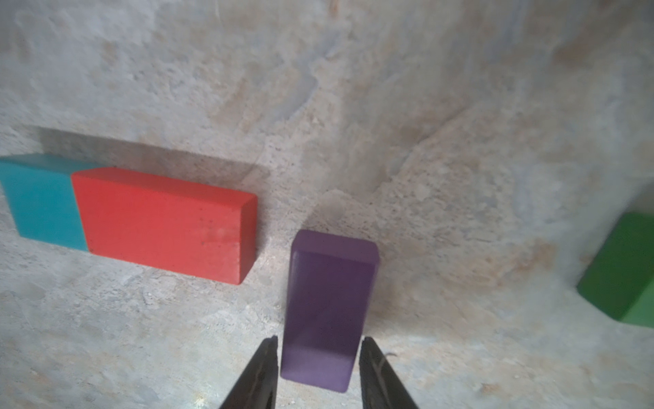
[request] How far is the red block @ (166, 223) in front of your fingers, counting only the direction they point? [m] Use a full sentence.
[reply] The remaining forward travel before the fingers are even with the red block @ (166, 223) is 0.007 metres.
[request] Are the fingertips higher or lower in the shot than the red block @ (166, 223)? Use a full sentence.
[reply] In the shot, the fingertips appear lower than the red block @ (166, 223).
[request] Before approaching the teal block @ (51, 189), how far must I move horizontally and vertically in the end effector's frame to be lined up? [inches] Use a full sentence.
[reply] The sideways and vertical offset from the gripper's axis to the teal block @ (51, 189) is 3.8 inches left and 2.3 inches up.
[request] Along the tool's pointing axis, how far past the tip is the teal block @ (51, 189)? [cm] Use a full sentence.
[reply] In the pointing direction, the distance still to close between the jaws and the teal block @ (51, 189) is 1.3 centimetres.
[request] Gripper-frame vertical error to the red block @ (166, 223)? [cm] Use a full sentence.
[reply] In the gripper's own frame, the vertical correction needed to align with the red block @ (166, 223) is 5.0 centimetres up.
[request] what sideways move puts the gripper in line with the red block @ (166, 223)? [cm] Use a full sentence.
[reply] For the fingers to line up with the red block @ (166, 223), the hand should shift 5.3 centimetres left.
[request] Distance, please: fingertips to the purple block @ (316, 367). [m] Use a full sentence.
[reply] The distance separating the purple block @ (316, 367) from the fingertips is 0.008 metres.
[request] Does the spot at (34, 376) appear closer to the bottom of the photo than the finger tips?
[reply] Yes.
